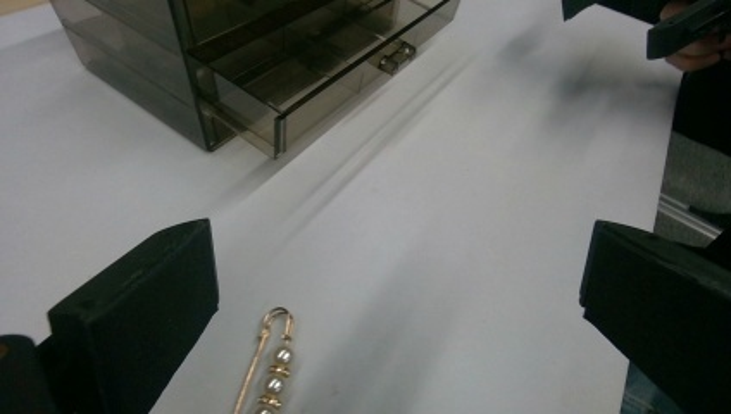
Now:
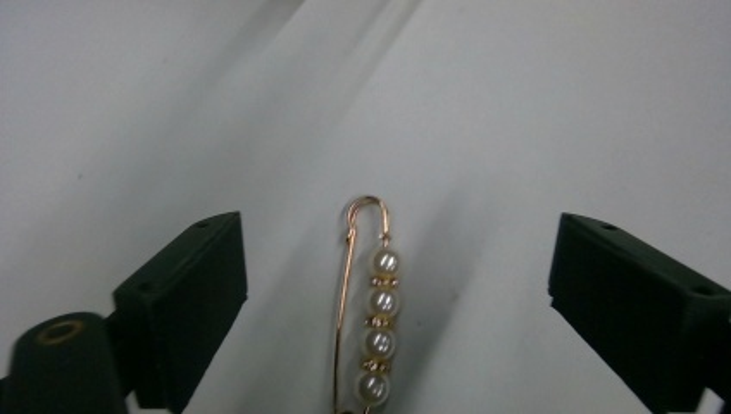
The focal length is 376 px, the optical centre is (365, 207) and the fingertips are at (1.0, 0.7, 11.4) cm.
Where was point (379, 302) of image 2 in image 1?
[271, 385]
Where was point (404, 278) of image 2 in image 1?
[298, 374]
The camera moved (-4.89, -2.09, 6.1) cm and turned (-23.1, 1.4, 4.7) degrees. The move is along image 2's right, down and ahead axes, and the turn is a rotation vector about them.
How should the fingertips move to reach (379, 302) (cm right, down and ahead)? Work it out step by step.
Match in image 1: (271, 385)
Lens distortion: small
Corrected for the turn = (271, 385) rotated by (23.1, -1.4, -4.7) degrees = (279, 229)
Disparity in x = 279 - 379 = -100 px
Pixels from centre = 279 - 365 = -86 px
Depth = (focal length * move right - pixels from centre * move ahead) / disparity = (376 * (-4.89) - (-86) * 6.1) / (-100) = (-1838.64 - (-524.6)) / (-100) = -1314.04 / (-100) = 13.1 cm
Right of the camera = (x - centre x) * depth / focal length = (379 - 365) * 13.1 / 376 = 0.5 cm
Down from the camera = (y - centre y) * depth / focal length = (302 - 207) * 13.1 / 376 = 3.3 cm
Offset = (right, down, depth) - fingertips = (0.5, 3.3, 13.1) - (1.0, 0.7, 11.4) = (-0.5, 2.6, 1.7) cm
Would the fingertips close on that exact spot? no
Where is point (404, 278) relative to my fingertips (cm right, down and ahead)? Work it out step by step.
Match in image 1: (298, 374)
Lens distortion: small
Corrected for the turn = (298, 374) rotated by (23.1, -1.4, -4.7) degrees = (302, 218)
Disparity in x = 302 - 404 = -102 px
Pixels from centre = 302 - 365 = -63 px
Depth = (focal length * move right - pixels from centre * move ahead) / disparity = (376 * (-4.89) - (-63) * 6.1) / (-102) = (-1838.64 - (-384.3)) / (-102) = -1454.34 / (-102) = 14.3 cm
Right of the camera = (x - centre x) * depth / focal length = (404 - 365) * 14.3 / 376 = 1.5 cm
Down from the camera = (y - centre y) * depth / focal length = (278 - 207) * 14.3 / 376 = 2.7 cm
Offset = (right, down, depth) - fingertips = (1.5, 2.7, 14.3) - (1.0, 0.7, 11.4) = (0.5, 2.0, 2.9) cm
Would the fingertips close on that exact spot? no
